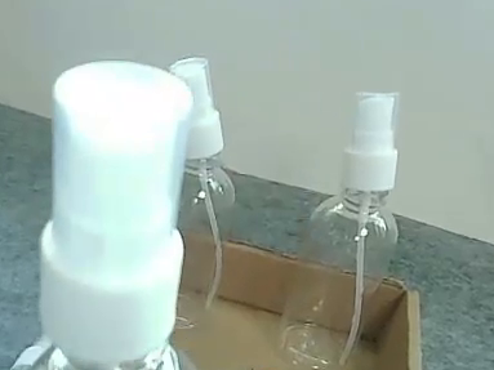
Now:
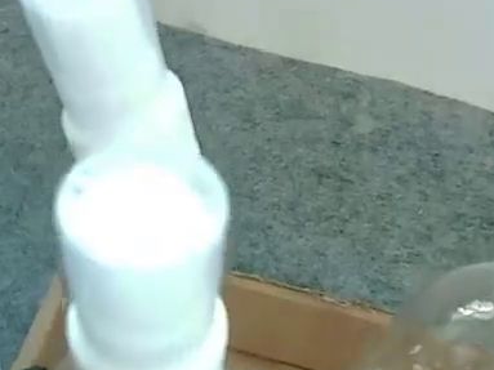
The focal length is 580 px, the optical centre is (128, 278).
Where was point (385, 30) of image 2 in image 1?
[328, 165]
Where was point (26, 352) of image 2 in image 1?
hidden
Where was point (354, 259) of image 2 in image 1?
hidden
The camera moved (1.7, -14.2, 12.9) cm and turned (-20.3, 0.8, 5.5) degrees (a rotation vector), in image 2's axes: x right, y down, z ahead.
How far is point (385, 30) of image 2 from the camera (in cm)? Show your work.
Match in image 1: (328, 165)
Lens distortion: small
Corrected for the turn = (328, 165) rotated by (20.3, -0.8, -5.5) degrees = (325, -96)
Shift in y = -96 - 30 = -126 px
Pixels from centre = -96 - 278 = -374 px
Depth = (focal length * move down - pixels from centre * move ahead) / shift = (580 * (-14.2) - (-374) * 12.9) / (-126) = (-8236 - (-4824.6)) / (-126) = -3411.4 / (-126) = 27.1 cm
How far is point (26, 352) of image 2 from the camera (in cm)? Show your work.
Match in image 1: hidden, so can't triangulate
Depth: about 16.6 cm
